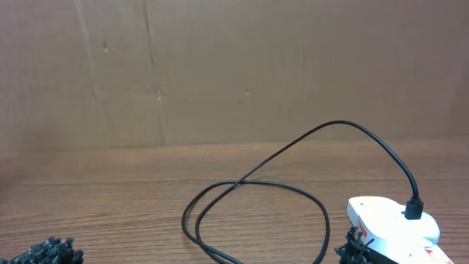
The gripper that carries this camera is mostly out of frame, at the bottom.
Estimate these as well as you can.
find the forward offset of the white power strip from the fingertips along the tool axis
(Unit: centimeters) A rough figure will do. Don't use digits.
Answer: Fourteen centimetres
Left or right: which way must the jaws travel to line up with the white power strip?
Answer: Right
